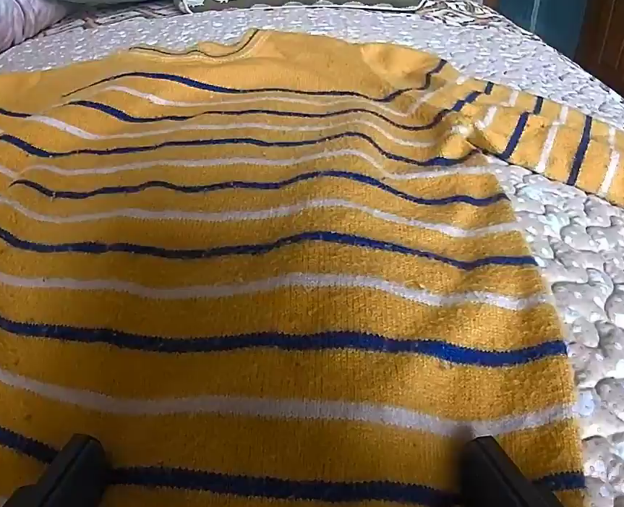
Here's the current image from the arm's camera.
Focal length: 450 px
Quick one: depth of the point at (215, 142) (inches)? 9
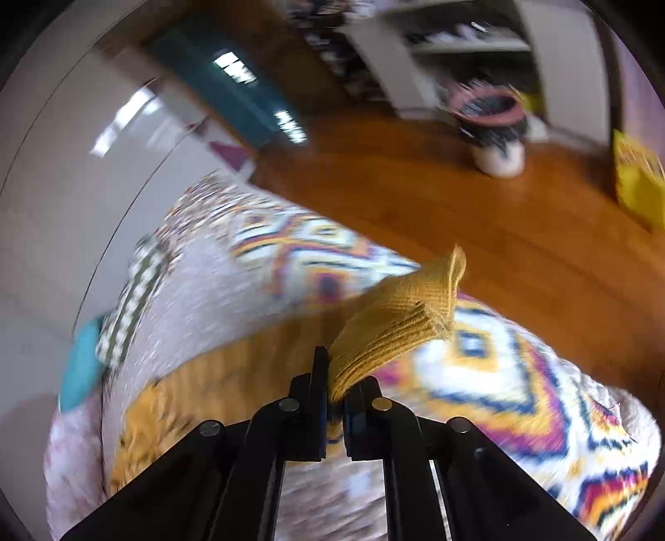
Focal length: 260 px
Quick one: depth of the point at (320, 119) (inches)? 88
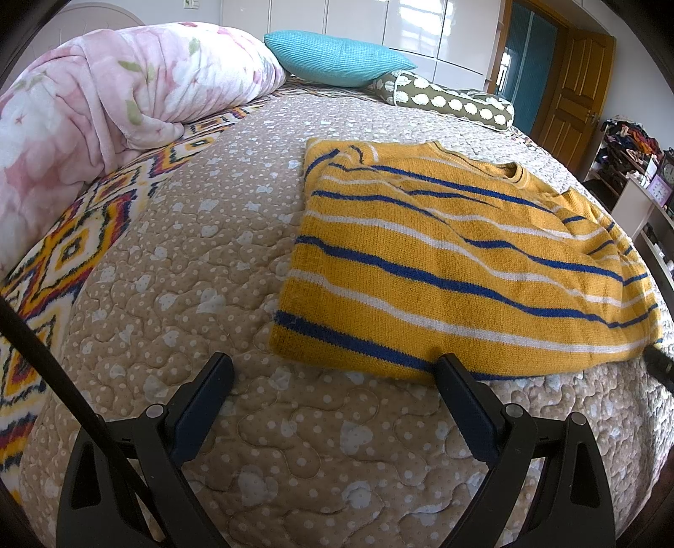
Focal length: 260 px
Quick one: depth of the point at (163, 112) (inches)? 11
